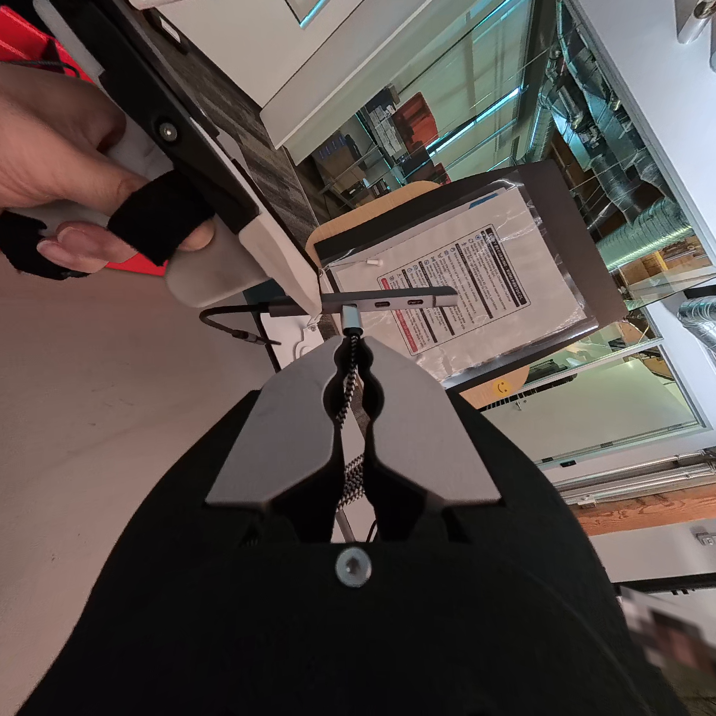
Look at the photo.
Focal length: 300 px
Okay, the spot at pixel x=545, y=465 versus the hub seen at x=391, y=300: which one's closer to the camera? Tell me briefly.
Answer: Should be the hub seen at x=391, y=300.
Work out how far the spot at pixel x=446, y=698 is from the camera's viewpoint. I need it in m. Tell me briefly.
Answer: About 0.04 m.
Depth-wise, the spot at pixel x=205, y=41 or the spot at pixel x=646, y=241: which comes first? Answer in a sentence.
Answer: The spot at pixel x=205, y=41 is the nearer one.
